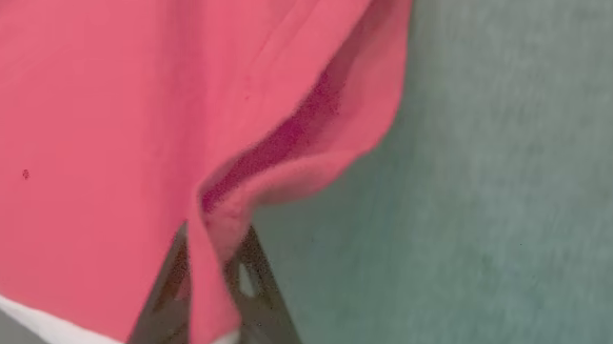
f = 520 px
**Question:** Depth reading at the surface at column 116, row 155 (centimeters)?
**Answer:** Around 15 cm

**Question:** Give me the depth of the garment at column 7, row 85. [centimeters]
**Answer:** Around 17 cm

**Question:** Would you say the surface at column 492, row 284 sits under 7.8 cm away from the camera?
**Answer:** No

**Question:** How far away from the viewer does the surface at column 446, row 175 sit (centimeters)?
**Answer:** Around 15 cm

**Question:** What distance separates the surface at column 427, row 209 from the camera (centimeters)?
**Answer:** Around 15 cm

**Question:** depth from camera for the surface at column 60, row 81
[centimeters]
**Answer:** Around 17 cm

**Question:** please estimate depth for the surface at column 569, row 75
[centimeters]
**Answer:** Around 15 cm

